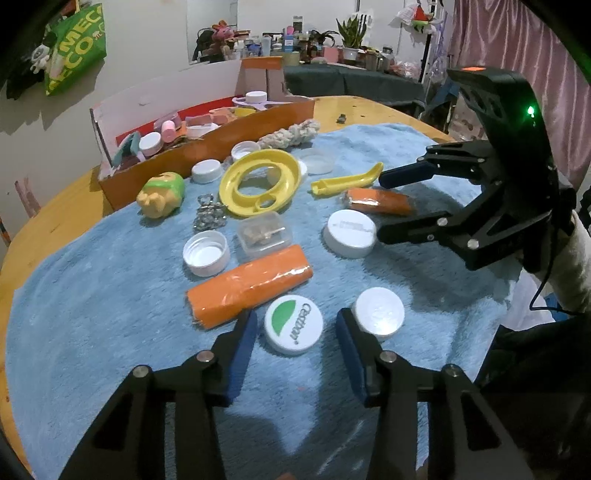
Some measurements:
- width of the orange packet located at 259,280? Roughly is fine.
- 27 mm.
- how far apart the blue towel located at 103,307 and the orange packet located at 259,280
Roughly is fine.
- 126 mm.
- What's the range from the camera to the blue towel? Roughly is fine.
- 122 mm.
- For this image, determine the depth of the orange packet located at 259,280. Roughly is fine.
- 129 mm.
